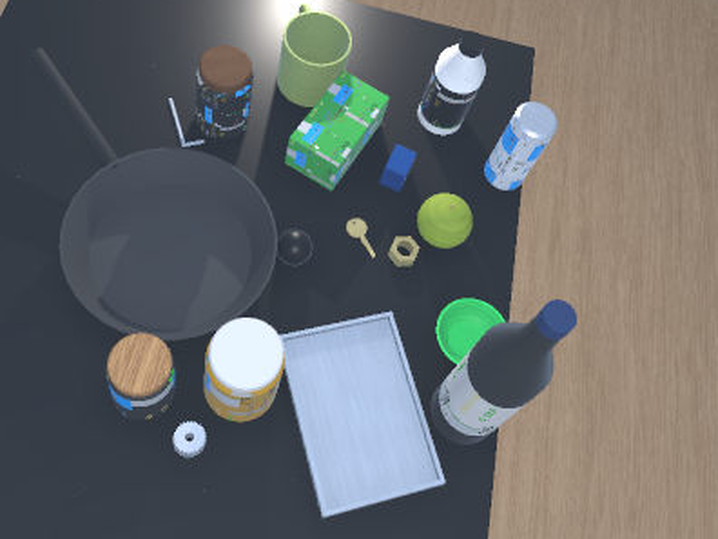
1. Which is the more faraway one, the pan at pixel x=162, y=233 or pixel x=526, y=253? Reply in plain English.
Looks like pixel x=526, y=253.
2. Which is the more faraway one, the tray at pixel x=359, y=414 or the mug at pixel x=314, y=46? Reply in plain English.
Looks like the mug.
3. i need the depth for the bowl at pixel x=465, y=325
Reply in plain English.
It's about 105.5 centimetres away.
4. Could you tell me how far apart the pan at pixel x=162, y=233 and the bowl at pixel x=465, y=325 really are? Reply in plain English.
Close to 37.5 centimetres.
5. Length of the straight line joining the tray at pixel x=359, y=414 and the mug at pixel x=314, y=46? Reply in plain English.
I get 49.5 centimetres.
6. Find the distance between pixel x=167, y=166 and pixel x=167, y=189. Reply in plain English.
They're about 3.0 centimetres apart.
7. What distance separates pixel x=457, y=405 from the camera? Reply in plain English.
About 92.1 centimetres from the camera.
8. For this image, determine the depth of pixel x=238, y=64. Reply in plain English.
It's 101.8 centimetres away.
